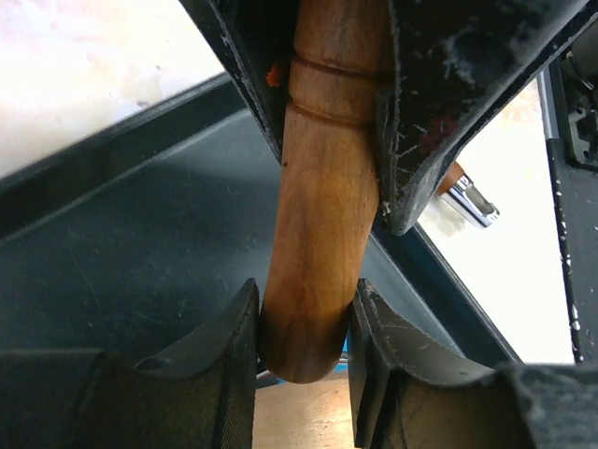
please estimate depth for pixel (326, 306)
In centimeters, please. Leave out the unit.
11.2
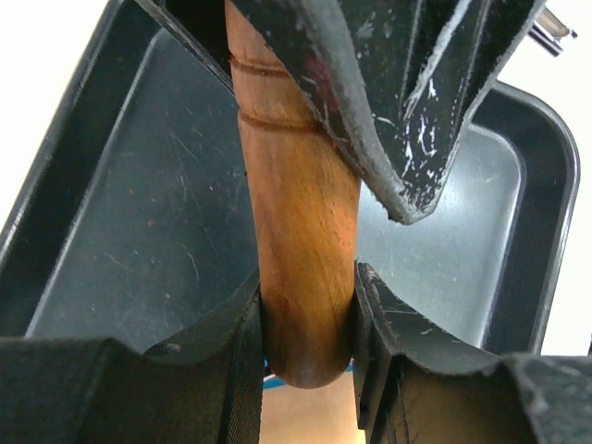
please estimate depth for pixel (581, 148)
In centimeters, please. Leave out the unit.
22.3
